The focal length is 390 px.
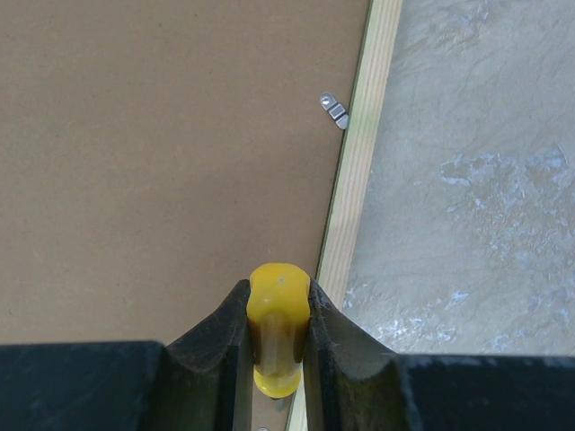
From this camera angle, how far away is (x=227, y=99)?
0.217 meters

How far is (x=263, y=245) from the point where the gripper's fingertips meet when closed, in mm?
68

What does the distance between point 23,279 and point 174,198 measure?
93mm

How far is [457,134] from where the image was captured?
0.221 m

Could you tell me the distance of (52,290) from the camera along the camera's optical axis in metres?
0.210

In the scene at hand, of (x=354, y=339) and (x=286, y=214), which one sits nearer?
(x=354, y=339)

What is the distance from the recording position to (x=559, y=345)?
227 mm

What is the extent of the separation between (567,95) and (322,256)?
167 millimetres

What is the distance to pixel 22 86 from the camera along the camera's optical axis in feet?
0.697

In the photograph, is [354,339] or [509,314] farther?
[509,314]

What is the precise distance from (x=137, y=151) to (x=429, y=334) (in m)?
0.196

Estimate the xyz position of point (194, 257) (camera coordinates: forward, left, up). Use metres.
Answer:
(0.213, 0.051, -0.023)

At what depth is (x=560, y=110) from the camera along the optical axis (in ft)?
0.728

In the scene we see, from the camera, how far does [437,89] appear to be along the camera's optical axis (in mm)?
220

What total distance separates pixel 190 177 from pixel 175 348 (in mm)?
147

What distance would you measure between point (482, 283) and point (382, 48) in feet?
0.474

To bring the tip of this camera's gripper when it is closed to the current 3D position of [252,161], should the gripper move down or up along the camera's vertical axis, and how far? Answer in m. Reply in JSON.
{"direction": "up", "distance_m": 0.058}

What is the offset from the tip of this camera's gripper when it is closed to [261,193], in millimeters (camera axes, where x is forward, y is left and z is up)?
(68, 11, 40)

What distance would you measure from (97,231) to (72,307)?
4.4cm

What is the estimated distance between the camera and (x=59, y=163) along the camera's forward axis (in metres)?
0.211

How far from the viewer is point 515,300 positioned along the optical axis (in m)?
0.225

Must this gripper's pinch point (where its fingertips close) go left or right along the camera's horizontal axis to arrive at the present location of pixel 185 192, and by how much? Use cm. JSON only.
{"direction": "left", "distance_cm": 5.3}

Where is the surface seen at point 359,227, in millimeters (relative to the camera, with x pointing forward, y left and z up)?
(221, -41, -7)

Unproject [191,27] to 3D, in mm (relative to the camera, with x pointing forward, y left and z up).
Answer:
(215, 53, 104)
